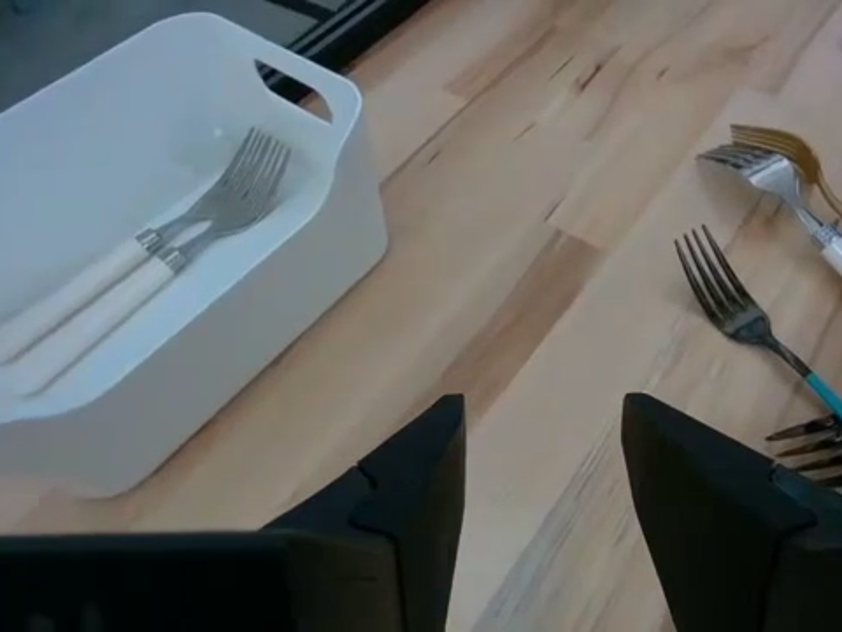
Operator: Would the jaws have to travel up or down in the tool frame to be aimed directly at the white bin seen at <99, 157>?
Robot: To aim directly at the white bin seen at <99, 157>, the end effector must shift, in its own frame, up.
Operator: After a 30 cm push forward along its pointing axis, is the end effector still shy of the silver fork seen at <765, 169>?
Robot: no
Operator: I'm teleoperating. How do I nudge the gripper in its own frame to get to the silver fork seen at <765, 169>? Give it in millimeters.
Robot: Using the gripper's own axes, the move from the fingertips to the silver fork seen at <765, 169> is 119 mm to the right, 31 mm up and 182 mm forward.
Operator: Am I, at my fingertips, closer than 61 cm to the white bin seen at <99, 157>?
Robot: yes
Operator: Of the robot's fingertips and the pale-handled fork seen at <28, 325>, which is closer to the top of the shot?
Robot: The pale-handled fork seen at <28, 325> is nearer the top of the shot than the robot's fingertips.
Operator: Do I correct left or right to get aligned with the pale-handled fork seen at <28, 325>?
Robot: The answer is left.
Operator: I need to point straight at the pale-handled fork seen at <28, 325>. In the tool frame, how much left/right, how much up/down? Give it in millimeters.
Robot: To center the pale-handled fork seen at <28, 325> on the tool axis, the gripper moves 234 mm to the left and 39 mm down.
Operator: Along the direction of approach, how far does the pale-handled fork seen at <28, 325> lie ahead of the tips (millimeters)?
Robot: Estimated 156 mm.
